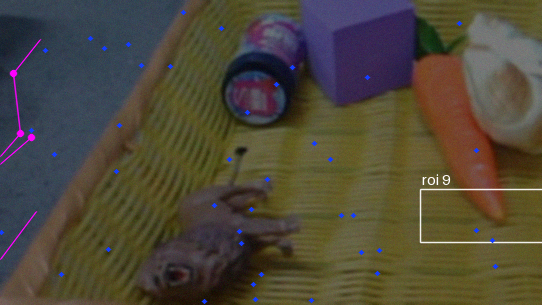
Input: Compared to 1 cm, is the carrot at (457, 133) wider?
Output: yes
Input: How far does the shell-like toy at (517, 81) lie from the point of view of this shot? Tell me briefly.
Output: Its depth is about 40.5 cm.
